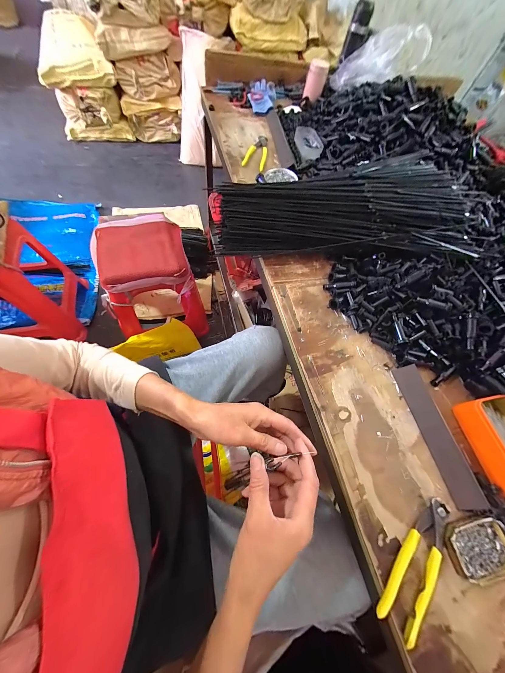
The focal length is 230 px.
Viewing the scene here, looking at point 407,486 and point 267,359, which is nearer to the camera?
point 407,486

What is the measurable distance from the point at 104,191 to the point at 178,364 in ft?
5.46

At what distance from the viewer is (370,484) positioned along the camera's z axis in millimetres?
351

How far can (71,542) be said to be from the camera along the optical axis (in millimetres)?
177

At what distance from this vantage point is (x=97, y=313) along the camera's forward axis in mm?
1173

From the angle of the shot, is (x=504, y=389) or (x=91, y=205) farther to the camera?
(x=91, y=205)

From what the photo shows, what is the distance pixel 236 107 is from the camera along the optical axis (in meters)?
0.79

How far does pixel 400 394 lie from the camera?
418mm

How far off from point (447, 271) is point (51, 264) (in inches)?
57.52

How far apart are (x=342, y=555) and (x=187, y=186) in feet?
6.50

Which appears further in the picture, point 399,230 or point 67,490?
point 399,230

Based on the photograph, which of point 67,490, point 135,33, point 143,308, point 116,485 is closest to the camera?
point 67,490

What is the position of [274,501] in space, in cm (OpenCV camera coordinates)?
(2.6, 19.6, 27.7)

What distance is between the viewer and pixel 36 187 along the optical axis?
149.3 cm

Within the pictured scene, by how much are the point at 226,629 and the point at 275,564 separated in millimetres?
69

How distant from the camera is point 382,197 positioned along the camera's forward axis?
493mm

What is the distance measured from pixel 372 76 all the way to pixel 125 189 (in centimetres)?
147.5

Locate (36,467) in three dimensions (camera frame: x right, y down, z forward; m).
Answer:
(-0.161, 0.098, 0.174)

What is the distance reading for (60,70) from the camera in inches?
54.37

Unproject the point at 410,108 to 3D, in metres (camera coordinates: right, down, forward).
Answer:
(0.429, -0.621, 0.638)

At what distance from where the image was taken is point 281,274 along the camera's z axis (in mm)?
507

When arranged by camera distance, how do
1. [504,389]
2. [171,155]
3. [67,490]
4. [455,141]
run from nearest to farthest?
[67,490] < [504,389] < [455,141] < [171,155]

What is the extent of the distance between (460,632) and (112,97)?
8.455 feet
